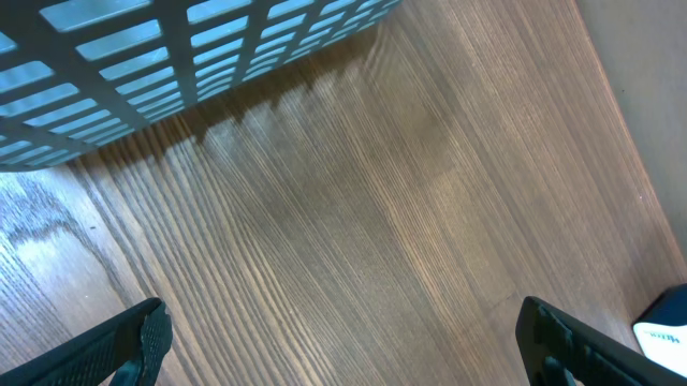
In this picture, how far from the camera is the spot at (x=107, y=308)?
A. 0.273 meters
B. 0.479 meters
A. 0.273 meters
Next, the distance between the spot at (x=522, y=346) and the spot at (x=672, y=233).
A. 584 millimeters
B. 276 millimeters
A. 584 millimeters
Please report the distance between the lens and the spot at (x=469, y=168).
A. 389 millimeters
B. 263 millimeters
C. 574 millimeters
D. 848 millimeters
A. 389 millimeters
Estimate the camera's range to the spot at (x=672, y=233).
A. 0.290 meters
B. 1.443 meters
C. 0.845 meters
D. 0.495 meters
D. 0.495 meters
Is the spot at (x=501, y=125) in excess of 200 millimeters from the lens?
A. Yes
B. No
A. Yes
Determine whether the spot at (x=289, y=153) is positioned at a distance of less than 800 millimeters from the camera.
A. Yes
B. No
A. Yes
